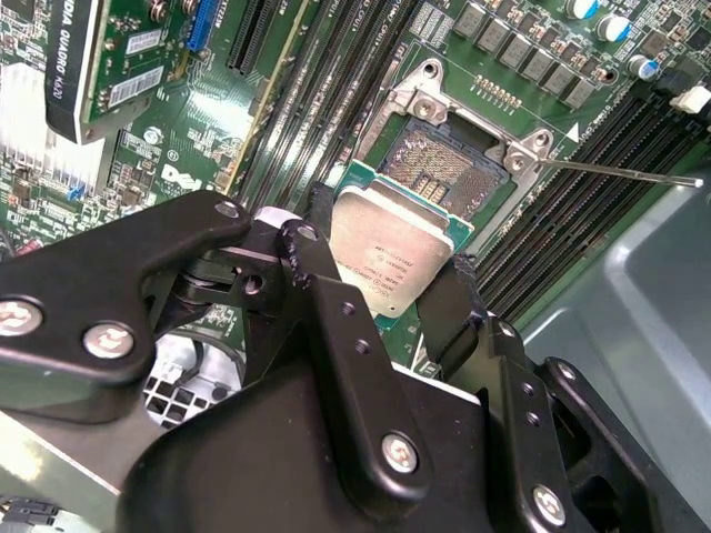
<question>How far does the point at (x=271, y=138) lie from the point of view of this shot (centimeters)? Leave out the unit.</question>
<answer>19.2</answer>
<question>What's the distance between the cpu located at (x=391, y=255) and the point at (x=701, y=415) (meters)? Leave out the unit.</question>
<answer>0.115</answer>
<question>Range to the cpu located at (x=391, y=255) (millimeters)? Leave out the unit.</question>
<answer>151</answer>
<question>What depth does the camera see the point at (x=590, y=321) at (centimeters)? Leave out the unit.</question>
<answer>20.5</answer>
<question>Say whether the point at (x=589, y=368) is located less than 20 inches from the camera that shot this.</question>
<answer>Yes</answer>
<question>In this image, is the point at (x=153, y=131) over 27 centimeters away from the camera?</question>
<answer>No</answer>
